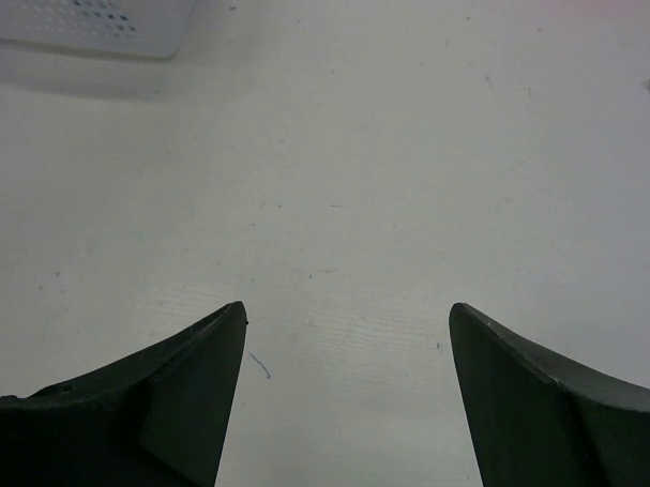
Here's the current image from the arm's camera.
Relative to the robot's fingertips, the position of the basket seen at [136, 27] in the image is higher.
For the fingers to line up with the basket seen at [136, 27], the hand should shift 18.3 cm to the left.
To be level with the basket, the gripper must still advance 30.1 cm.
